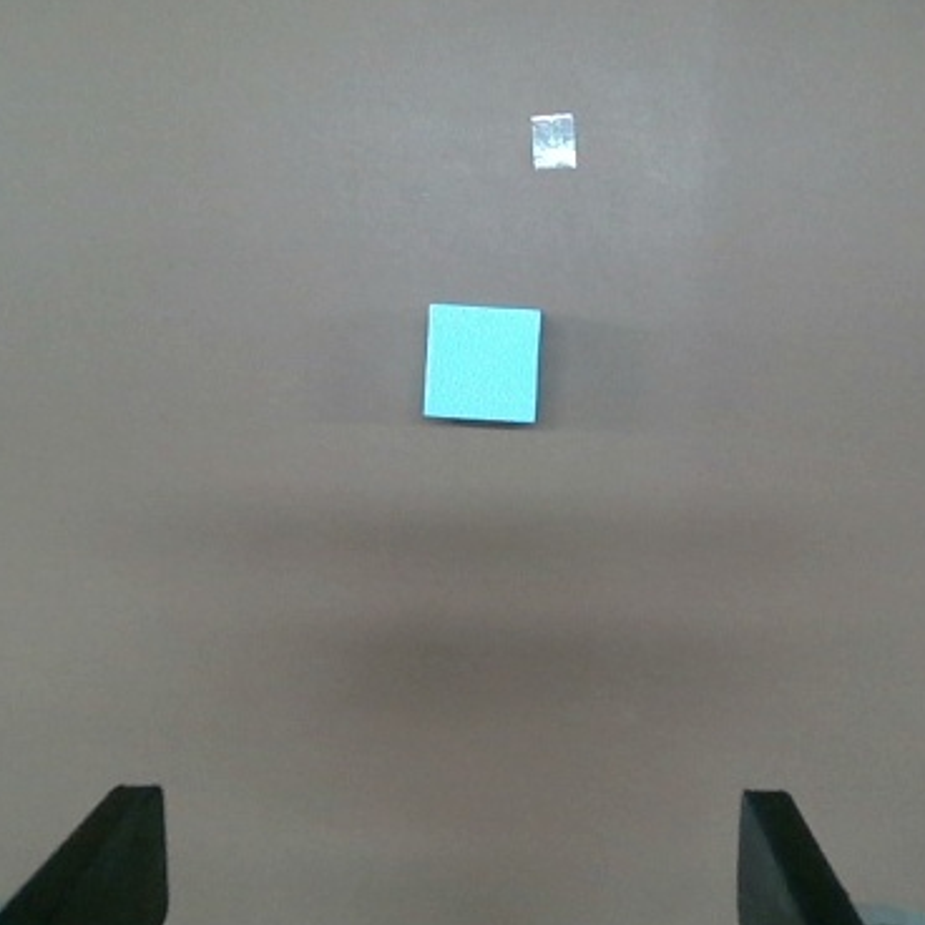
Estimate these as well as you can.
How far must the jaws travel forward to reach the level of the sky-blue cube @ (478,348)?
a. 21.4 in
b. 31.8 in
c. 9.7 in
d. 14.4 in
d.

